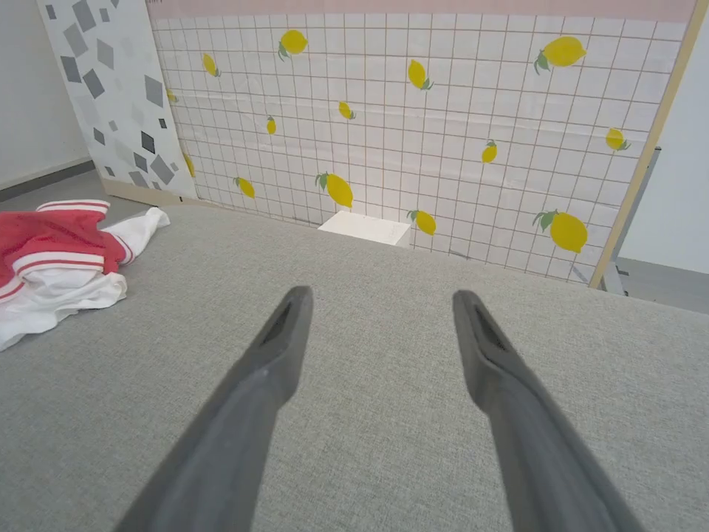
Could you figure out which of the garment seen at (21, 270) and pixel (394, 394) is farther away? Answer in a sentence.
When the garment seen at (21, 270) and pixel (394, 394) are compared by camera distance, the farther is the garment seen at (21, 270).
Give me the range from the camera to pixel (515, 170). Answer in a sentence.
In camera coordinates, pixel (515, 170) has a depth of 790 mm.
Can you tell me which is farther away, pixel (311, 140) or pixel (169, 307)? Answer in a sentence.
Between pixel (311, 140) and pixel (169, 307), the more distant from the lens is pixel (311, 140).
